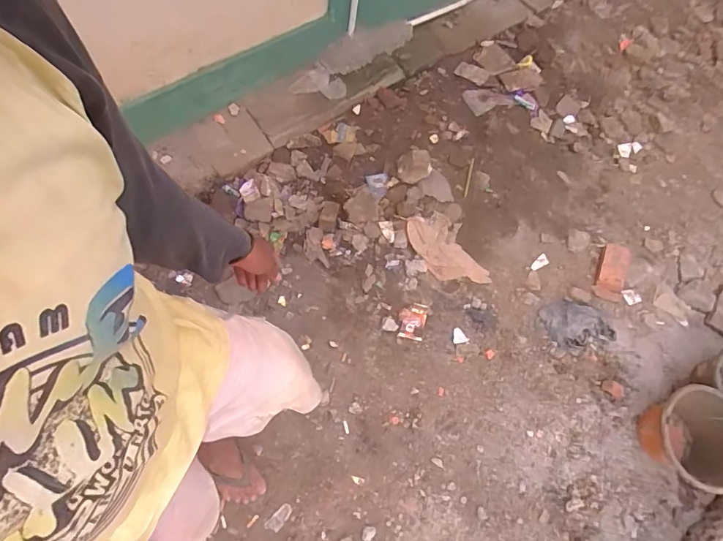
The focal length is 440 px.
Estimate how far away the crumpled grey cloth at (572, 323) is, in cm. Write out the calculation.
Edges: (541, 323), (608, 323)
Real size ~ 22.0 cm
Apparent size = 608 - 541 = 67 px
Depth = focal length * real size / apparent size = 440 * 22.0 / 67 = 144.5 cm
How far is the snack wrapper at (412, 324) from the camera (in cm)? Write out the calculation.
Edges: (416, 303), (408, 339)
Real size ~ 11.9 cm
Apparent size = sqrt((416 - 408)**2 + (339 - 303)**2) = 37 px
Depth = focal length * real size / apparent size = 440 * 11.9 / 37 = 141.5 cm
